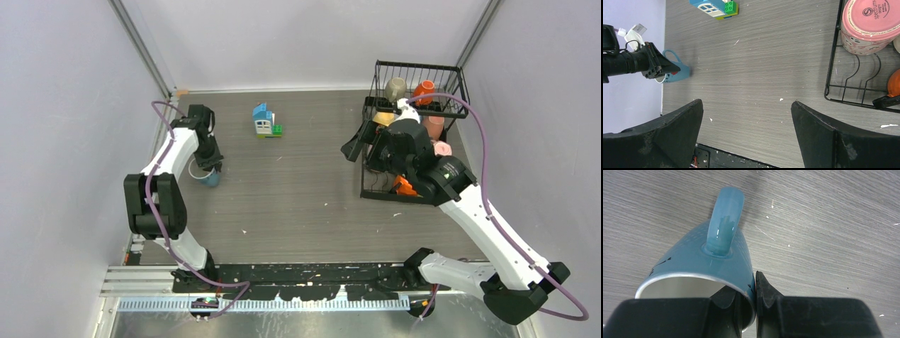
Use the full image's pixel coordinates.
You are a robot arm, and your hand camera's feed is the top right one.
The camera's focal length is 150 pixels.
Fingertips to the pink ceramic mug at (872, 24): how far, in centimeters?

21.7 cm.

